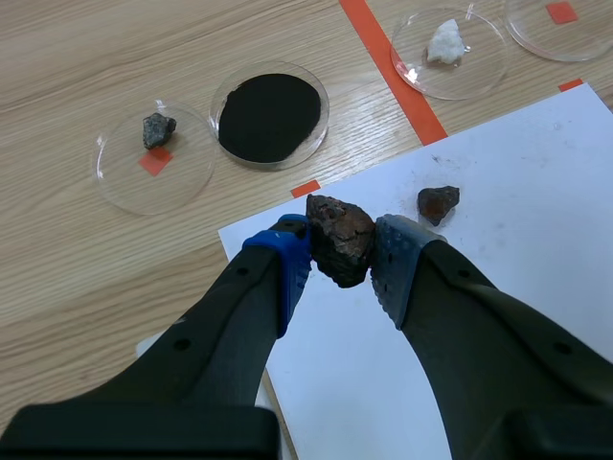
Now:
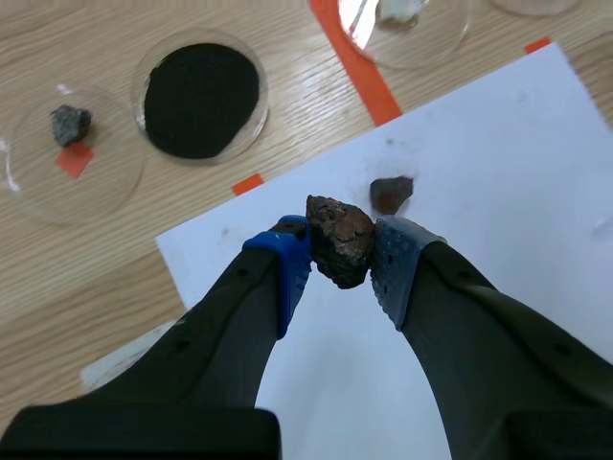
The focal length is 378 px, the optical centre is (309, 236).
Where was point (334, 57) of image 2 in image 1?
[387, 89]
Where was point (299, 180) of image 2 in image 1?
[352, 188]
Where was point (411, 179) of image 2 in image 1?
[457, 188]
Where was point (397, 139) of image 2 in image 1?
[442, 156]
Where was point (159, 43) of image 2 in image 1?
[237, 73]
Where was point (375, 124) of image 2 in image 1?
[423, 143]
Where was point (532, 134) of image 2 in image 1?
[570, 158]
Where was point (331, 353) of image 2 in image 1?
[378, 348]
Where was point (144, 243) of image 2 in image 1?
[207, 235]
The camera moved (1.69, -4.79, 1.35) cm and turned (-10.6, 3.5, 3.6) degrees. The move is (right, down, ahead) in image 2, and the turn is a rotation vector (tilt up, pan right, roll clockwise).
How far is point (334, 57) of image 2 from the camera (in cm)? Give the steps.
Same point in image 1: (387, 89)
Lens distortion: small
With the camera's turn undone = (387, 89) rotated by (10.6, -3.5, -3.6) degrees = (357, -1)
Disparity in y = -1 − 57 = -58 px
Pixels from centre = -1 − 236 = -237 px
Depth = (focal length × move down − pixels from centre × move ahead) ÷ disparity = (378 × (-4.79) − (-237) × 1.35) ÷ (-58) = (-1810.62 − (-319.95)) ÷ (-58) = -1490.67 ÷ (-58) = 25.7 cm
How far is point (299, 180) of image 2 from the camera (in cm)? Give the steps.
Same point in image 1: (352, 188)
Lens distortion: small
With the camera's turn undone = (352, 188) rotated by (10.6, -3.5, -3.6) degrees = (325, 113)
Disparity in y = 113 − 180 = -67 px
Pixels from centre = 113 − 236 = -123 px
Depth = (focal length × move down − pixels from centre × move ahead) ÷ disparity = (378 × (-4.79) − (-123) × 1.35) ÷ (-67) = (-1810.62 − (-166.05)) ÷ (-67) = -1644.57 ÷ (-67) = 24.5 cm
